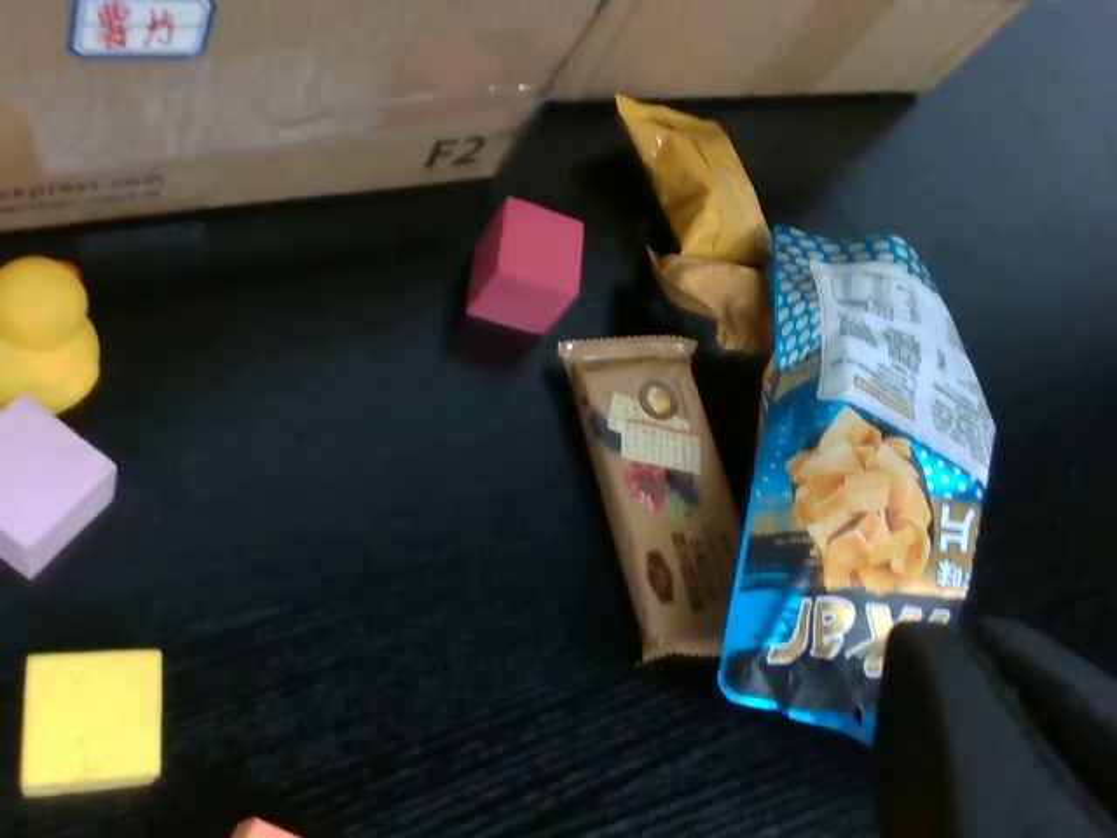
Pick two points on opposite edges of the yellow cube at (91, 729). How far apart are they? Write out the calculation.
Physical size ≈ 3.8 cm
Edge pixels: (91, 653), (91, 789)
Size in the image = 789 - 653 = 136 px
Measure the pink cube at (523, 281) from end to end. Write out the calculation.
Physical size ≈ 5.2 cm
Edge pixels: (510, 327), (546, 209)
Size in the image = sqrt((546 - 510)^2 + (327 - 209)^2) = 123 px
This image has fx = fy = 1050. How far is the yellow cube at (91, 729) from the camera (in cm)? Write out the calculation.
Distance = focal length * physical size / size in the image = 1050 * 3.8 / 136 = 29.3 cm
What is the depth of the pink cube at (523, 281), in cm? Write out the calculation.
Distance = focal length * physical size / size in the image = 1050 * 5.2 / 123 = 44.4 cm
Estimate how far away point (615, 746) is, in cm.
39.1
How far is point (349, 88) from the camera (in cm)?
37.5
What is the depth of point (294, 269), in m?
0.425
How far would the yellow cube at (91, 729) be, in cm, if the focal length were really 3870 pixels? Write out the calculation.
Distance = focal length * physical size / size in the image = 3870 * 3.8 / 136 = 108.1 cm
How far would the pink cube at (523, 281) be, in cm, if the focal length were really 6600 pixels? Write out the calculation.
Distance = focal length * physical size / size in the image = 6600 * 5.2 / 123 = 279.0 cm
